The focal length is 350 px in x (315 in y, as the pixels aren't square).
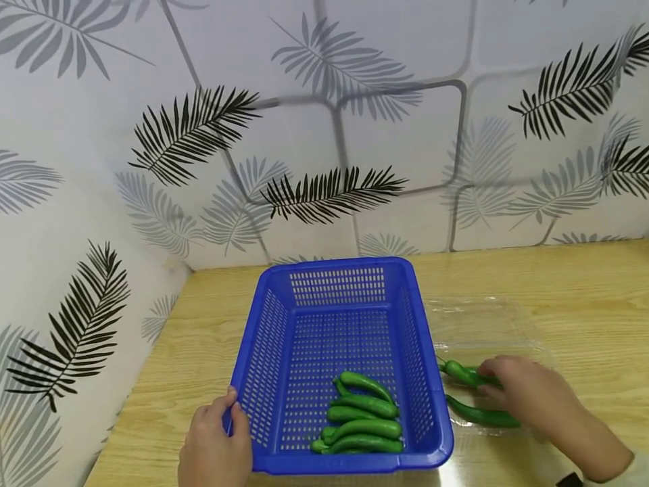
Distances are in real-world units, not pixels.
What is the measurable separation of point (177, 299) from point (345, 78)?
0.58 m

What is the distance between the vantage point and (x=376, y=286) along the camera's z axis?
0.63m

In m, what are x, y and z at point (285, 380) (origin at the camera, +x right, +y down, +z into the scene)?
(-0.062, 0.241, 0.556)

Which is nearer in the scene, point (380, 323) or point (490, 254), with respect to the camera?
point (380, 323)

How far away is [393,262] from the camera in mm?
598

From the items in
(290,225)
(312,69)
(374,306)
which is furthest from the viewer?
(290,225)

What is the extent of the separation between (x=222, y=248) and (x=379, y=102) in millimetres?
449

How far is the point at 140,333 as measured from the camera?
617mm

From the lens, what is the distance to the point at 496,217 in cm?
65.9

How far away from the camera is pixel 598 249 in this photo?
2.282ft

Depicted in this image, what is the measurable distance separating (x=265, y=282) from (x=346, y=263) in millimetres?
146

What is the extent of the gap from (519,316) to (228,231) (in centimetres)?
55.9

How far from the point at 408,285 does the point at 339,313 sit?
0.529 feet

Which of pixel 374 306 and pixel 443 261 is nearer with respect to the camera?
pixel 374 306

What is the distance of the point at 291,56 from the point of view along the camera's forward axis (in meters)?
0.47

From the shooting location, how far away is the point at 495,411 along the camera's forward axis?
0.45 m

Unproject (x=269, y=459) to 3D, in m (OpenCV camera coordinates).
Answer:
(-0.060, 0.262, 0.384)

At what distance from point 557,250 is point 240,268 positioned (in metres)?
0.69

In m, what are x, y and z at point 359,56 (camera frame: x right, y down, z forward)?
(0.047, -0.278, 0.468)

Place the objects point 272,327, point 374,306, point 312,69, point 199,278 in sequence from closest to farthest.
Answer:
point 312,69 < point 272,327 < point 374,306 < point 199,278

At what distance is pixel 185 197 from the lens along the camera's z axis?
2.084 ft

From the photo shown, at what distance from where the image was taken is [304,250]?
77.4 cm
